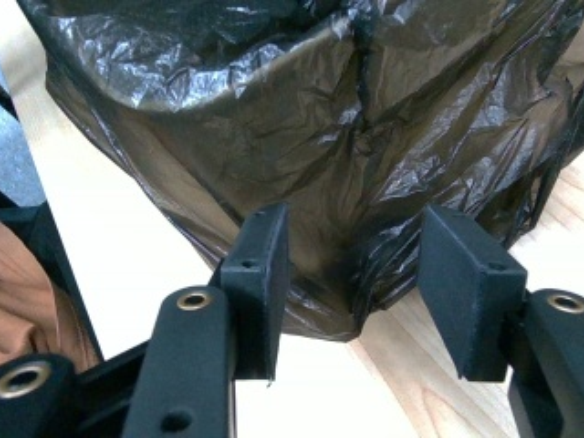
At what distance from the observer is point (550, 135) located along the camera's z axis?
0.122 meters

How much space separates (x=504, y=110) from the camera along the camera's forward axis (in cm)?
11.2

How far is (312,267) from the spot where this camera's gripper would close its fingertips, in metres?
0.014

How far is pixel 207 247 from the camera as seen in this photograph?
0.420 feet

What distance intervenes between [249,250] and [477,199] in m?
0.078

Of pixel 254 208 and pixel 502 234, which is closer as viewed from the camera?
pixel 254 208

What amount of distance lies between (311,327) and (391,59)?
0.080 m

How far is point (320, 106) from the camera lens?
0.305 ft

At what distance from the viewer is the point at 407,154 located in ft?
0.381

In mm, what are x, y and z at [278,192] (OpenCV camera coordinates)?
(-3, -6, 91)

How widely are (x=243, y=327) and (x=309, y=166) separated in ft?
0.150

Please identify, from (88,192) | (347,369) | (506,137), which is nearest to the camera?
(506,137)

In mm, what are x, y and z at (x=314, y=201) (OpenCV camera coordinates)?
(6, -4, 101)

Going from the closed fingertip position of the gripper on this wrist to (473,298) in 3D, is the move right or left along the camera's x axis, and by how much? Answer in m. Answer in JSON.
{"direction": "right", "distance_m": 0.018}

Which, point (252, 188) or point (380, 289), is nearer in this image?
point (252, 188)

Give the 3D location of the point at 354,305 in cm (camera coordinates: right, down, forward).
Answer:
(2.1, 2.8, 12.8)

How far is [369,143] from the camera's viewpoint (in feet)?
0.347

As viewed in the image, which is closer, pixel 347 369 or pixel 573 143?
pixel 573 143

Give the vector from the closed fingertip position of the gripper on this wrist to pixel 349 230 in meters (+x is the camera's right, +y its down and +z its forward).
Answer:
(0.002, -0.003, 0.011)

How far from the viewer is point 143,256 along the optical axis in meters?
0.241

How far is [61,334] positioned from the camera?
0.268m

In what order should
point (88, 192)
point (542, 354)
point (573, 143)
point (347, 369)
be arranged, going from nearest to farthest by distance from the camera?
point (542, 354) < point (573, 143) < point (347, 369) < point (88, 192)

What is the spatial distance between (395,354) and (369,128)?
4.74 inches

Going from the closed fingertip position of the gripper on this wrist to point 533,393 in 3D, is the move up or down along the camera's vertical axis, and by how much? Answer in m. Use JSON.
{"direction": "down", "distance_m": 0.023}

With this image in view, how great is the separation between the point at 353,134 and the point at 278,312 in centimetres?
4.8

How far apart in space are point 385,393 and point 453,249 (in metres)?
0.119

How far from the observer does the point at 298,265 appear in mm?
114
